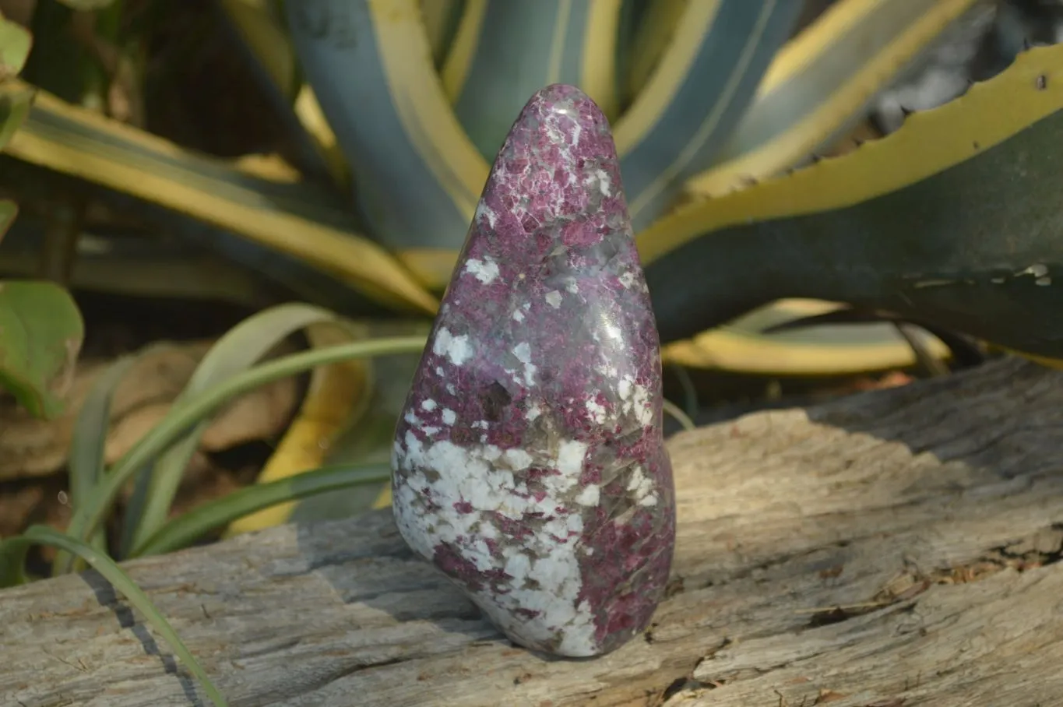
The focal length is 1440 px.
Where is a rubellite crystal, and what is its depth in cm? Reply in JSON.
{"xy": [545, 400], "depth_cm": 35.8}
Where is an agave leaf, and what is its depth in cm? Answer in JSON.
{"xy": [216, 195], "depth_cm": 51.3}
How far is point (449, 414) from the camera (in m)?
0.36
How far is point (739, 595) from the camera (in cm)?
41.4
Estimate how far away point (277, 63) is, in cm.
52.6
